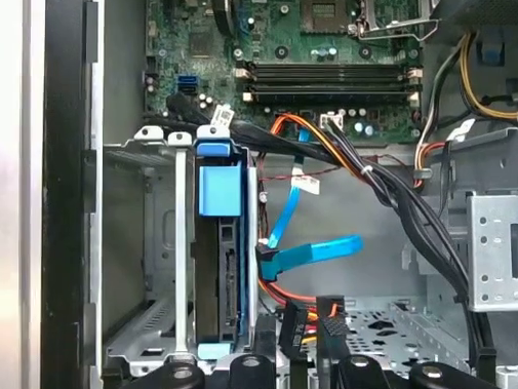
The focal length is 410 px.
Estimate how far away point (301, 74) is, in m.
0.352
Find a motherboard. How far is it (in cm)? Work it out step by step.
Position in the image: (267, 17)
Edge pixels: (147, 36), (416, 36)
Apparent span = 416 − 147 = 269 px
Actual span ≈ 23.5 cm
Distance = focal length × actual span / apparent span = 410 × 23.5 / 269 = 35.8 cm
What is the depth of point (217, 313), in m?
0.218
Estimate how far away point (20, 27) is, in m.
0.377
